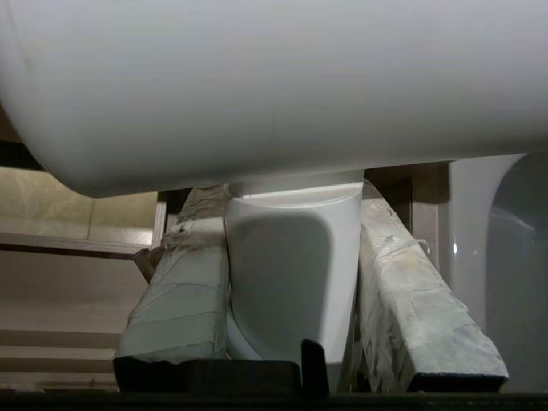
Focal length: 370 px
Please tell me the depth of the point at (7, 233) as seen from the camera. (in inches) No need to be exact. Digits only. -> 23
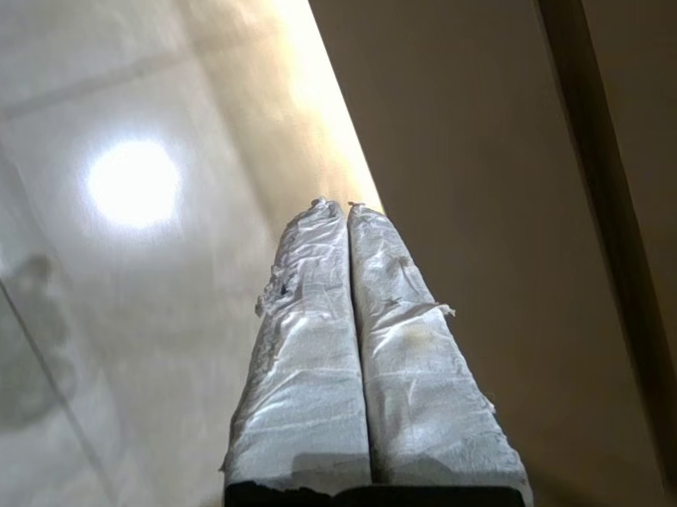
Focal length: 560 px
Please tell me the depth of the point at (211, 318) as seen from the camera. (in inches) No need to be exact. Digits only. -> 30
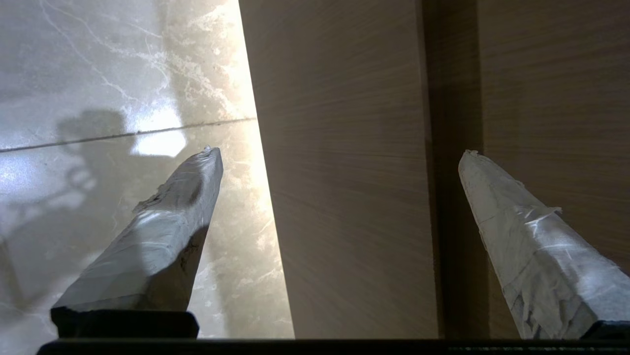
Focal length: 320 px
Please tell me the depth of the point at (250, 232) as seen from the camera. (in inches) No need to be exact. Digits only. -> 24
